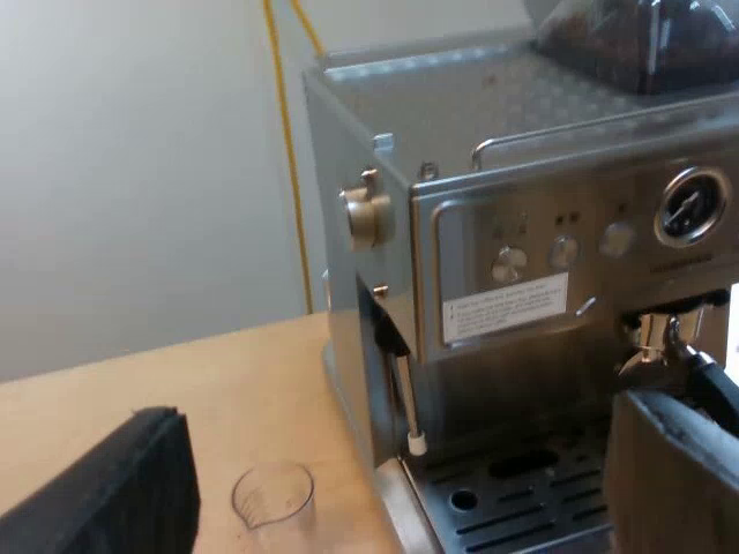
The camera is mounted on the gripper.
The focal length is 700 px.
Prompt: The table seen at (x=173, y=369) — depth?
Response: 29.4in.

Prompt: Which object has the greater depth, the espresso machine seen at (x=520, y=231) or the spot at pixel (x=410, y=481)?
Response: The spot at pixel (x=410, y=481).

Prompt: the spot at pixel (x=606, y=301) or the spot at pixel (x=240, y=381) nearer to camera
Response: The spot at pixel (x=606, y=301).

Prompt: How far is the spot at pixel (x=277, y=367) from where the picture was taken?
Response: 29.1in.

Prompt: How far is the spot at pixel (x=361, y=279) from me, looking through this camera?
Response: 17.8in.

